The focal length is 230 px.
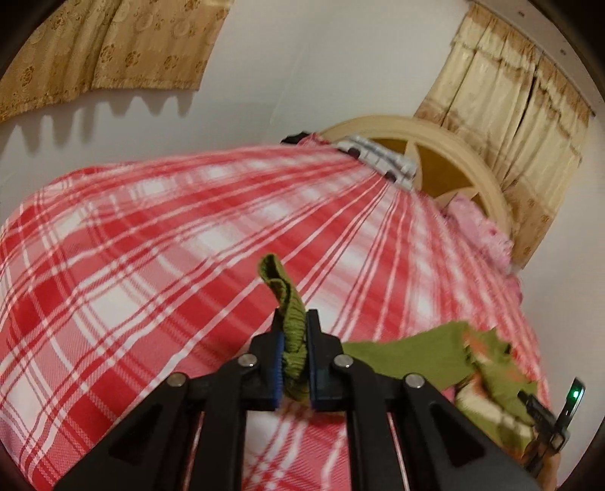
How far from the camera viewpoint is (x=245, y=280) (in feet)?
0.875

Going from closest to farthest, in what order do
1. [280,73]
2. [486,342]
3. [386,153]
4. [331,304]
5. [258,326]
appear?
[258,326], [331,304], [486,342], [386,153], [280,73]

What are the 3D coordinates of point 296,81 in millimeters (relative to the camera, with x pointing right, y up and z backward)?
(1, 1549, -1575)

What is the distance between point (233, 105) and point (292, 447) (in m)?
1.789

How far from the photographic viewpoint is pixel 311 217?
46.1 centimetres

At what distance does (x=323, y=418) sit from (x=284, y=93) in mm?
2209

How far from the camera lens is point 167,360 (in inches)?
6.36

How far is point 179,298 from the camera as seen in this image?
0.692ft

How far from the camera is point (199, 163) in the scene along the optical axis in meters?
0.458

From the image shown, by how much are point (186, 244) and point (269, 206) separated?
19.8 cm

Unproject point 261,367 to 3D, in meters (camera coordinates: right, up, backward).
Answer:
(-0.012, -0.037, -0.073)

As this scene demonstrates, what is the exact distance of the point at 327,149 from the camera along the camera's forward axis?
4.042 ft

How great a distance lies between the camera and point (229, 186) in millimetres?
426

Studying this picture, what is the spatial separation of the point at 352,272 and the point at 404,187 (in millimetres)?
1178

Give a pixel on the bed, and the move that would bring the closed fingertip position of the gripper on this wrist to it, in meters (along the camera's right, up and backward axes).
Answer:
(125, 257), offset (-0.191, 0.036, -0.078)

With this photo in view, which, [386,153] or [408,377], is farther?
[386,153]

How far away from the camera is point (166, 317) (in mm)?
190

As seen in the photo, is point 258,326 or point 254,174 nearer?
point 258,326
